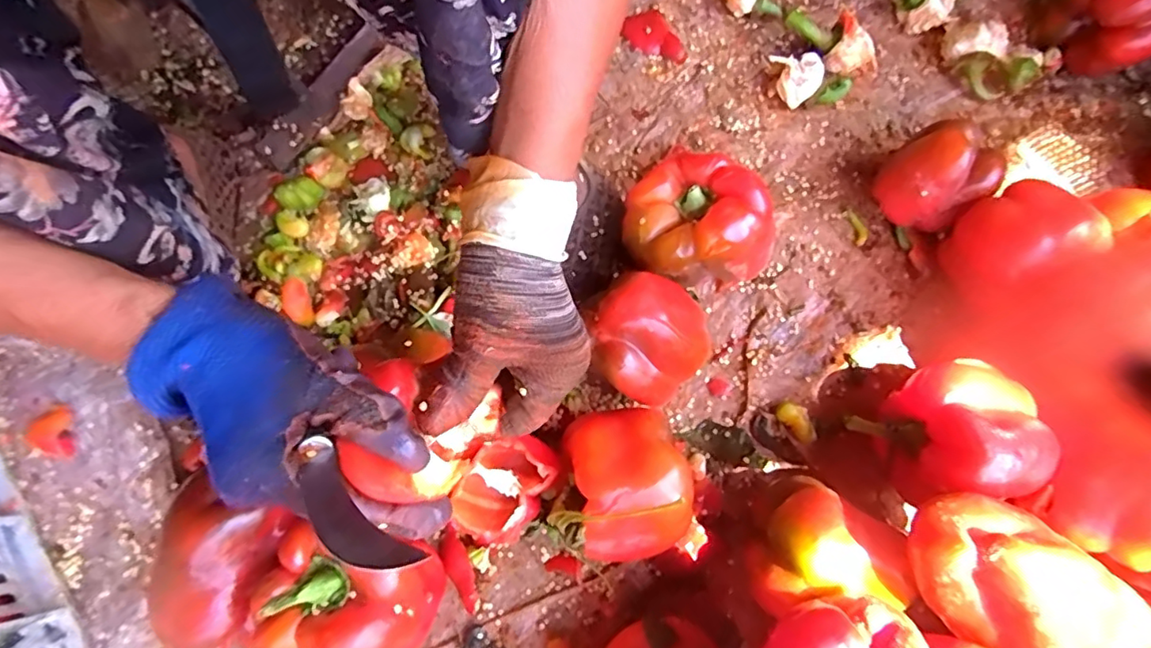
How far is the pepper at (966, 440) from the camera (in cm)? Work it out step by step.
Edge pixels: (847, 428), (1050, 429)
Real span: about 14.4 cm
Apparent span = sqrt((1050 - 847)^2 + (429 - 428)^2) = 203 px
Focal length: about 570 px
Distance = focal length * real span / apparent span = 570 * 14.4 / 203 = 40.4 cm
